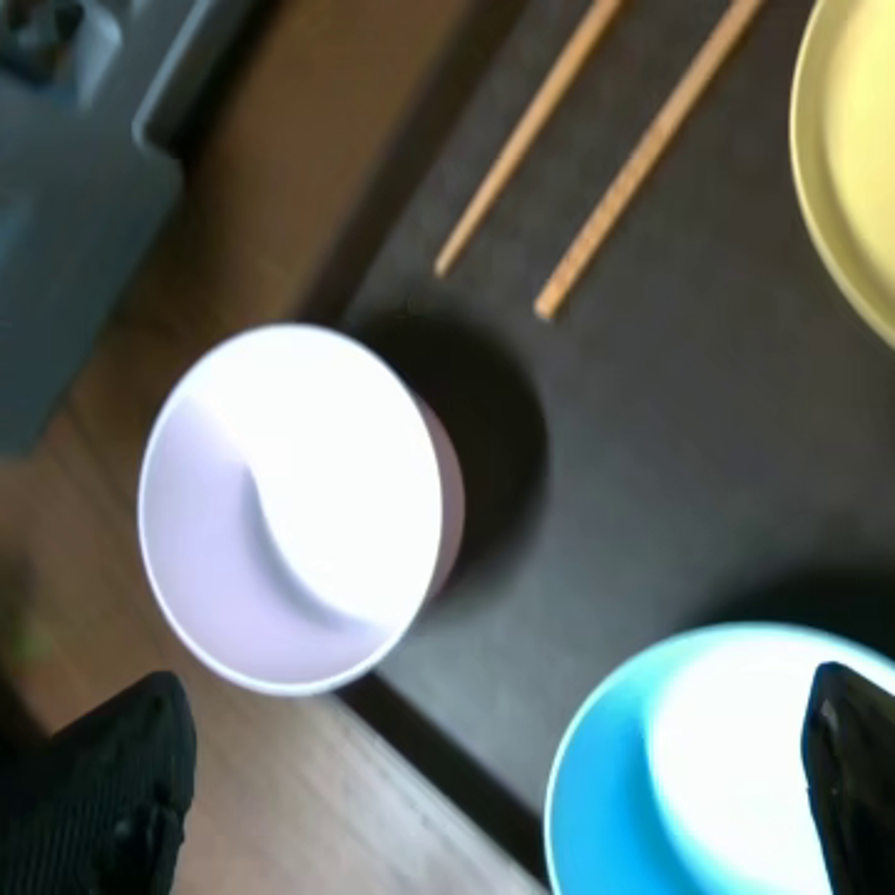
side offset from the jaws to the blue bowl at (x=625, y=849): 4.3 centimeters to the right.
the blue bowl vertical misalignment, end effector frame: 14.3 centimeters down.
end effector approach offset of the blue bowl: 10.0 centimeters.
